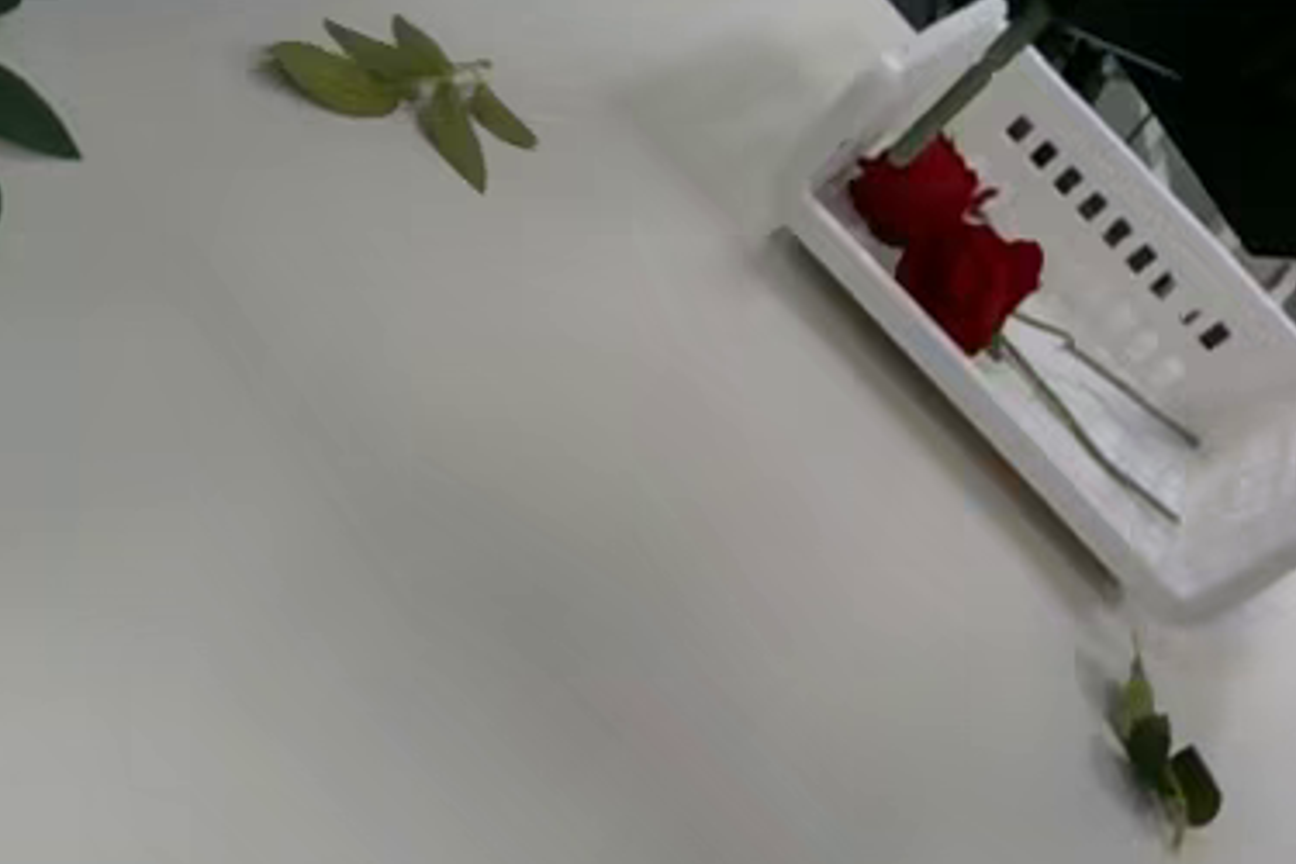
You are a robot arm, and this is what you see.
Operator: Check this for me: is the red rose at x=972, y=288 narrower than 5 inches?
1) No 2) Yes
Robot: 2
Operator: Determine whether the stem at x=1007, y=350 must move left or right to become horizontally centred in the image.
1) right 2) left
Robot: 2
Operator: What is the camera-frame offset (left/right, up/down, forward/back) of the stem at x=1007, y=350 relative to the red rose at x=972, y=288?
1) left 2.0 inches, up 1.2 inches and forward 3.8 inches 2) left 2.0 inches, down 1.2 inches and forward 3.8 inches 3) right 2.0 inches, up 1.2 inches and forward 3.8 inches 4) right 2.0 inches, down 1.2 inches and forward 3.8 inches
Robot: 4
